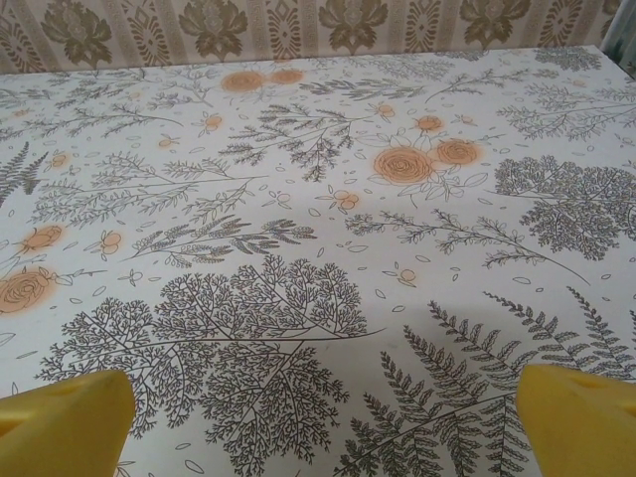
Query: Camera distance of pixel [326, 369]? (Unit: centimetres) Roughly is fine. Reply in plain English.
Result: Pixel [326, 369] is at a depth of 18 centimetres.
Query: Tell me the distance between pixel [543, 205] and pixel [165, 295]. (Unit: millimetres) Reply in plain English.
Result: From pixel [543, 205] to pixel [165, 295] it is 226 millimetres.
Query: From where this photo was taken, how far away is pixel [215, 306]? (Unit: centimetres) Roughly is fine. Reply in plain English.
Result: Pixel [215, 306] lies at roughly 20 centimetres from the camera.
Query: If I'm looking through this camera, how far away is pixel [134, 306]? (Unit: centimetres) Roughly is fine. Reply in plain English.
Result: Measured from the camera, pixel [134, 306] is 20 centimetres away.
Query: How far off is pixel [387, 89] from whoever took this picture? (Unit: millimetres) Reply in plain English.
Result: Pixel [387, 89] has a depth from the camera of 333 millimetres.
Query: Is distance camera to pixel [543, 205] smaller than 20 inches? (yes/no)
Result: Yes.
